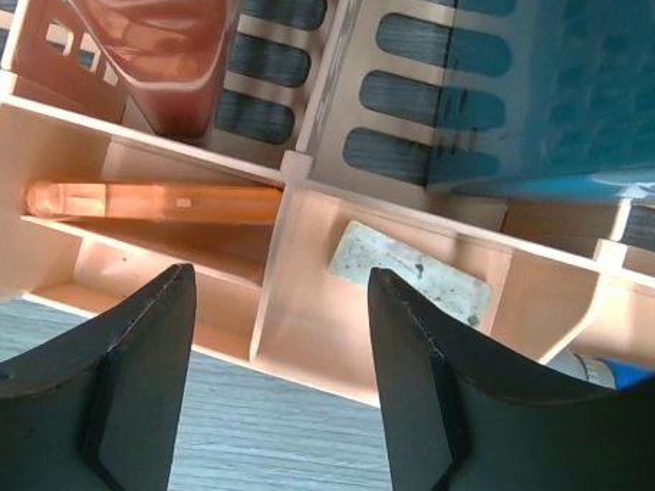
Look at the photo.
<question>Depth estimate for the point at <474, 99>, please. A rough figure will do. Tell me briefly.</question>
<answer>Maybe 7 inches.</answer>
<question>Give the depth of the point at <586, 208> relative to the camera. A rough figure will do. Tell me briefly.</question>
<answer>I'd estimate 6 inches.</answer>
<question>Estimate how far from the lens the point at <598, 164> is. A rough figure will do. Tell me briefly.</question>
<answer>That's 4 inches.</answer>
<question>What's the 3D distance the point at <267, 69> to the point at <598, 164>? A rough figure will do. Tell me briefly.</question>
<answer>About 6 inches, straight-line.</answer>
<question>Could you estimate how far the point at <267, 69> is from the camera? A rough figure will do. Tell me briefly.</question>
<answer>9 inches or so.</answer>
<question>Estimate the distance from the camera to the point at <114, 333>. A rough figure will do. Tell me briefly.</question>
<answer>About 4 inches from the camera.</answer>
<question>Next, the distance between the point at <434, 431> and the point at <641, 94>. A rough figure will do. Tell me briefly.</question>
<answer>Just about 3 inches.</answer>
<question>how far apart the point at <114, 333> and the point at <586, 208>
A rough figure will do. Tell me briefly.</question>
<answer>I get 5 inches.</answer>
